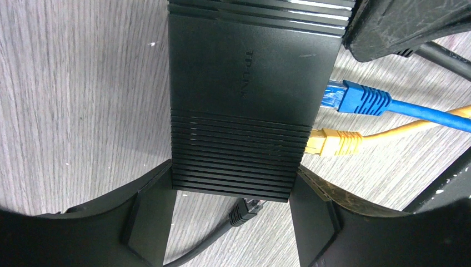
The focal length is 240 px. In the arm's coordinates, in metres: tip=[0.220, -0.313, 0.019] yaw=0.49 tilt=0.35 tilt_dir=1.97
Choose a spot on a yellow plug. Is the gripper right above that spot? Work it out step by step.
Yellow plug: pixel (329, 142)
Where the gripper would land: (230, 163)
Error right in the image ≈ 0.051 m
Error up in the image ≈ 0.026 m
Image right, in the arm's axes = (cos(yaw), sin(yaw)) = (cos(0.49), sin(0.49)) = (0.882, 0.471)
Image up, in the arm's axes = (-sin(yaw), cos(yaw)) = (-0.471, 0.882)
Move = error right · image right + error up · image up = 0.051 · (0.882, 0.471) + 0.026 · (-0.471, 0.882) = (0.033, 0.047) m
New position = tip + move = (0.220, -0.313) + (0.033, 0.047) = (0.253, -0.266) m
Length of the move = √(0.033² + 0.047²) = 0.057 m
Lined up (within 0.02 m)? 0.057 ≥ 0.02, so no
